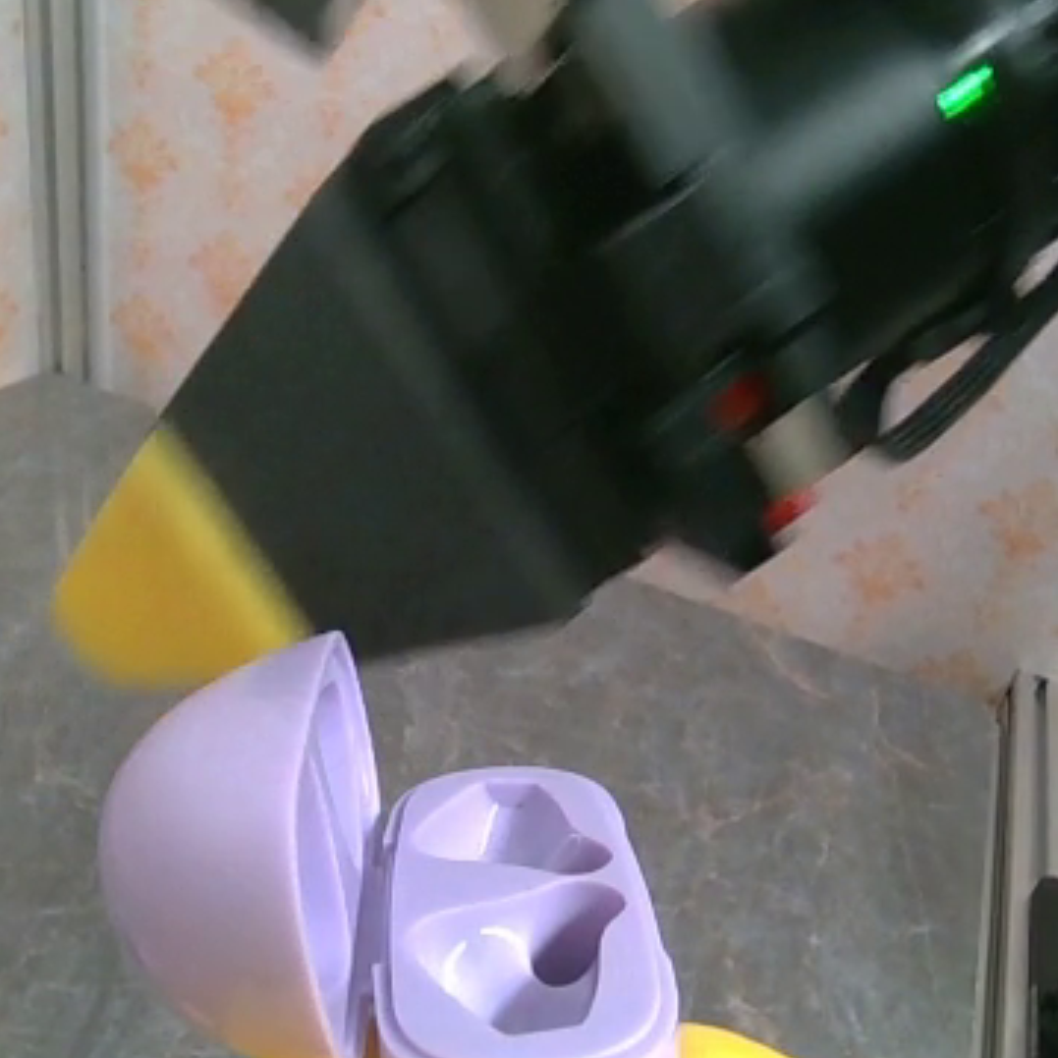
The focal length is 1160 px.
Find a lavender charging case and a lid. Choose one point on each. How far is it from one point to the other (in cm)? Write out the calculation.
Lavender charging case: at (484, 923), depth ~ 8.0 cm
Lid: at (243, 806), depth ~ 6.9 cm
Gap in the image plane ~ 1.7 cm
Depth gap = 8.0 - 6.9 = 1.1 cm
Distance = sqrt(gap in the image plane**2 + depth gap**2) = sqrt(1.7**2 + 1.1**2) = 2.0 cm
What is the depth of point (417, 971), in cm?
7.5
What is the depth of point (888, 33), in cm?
14.3
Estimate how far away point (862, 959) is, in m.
0.505
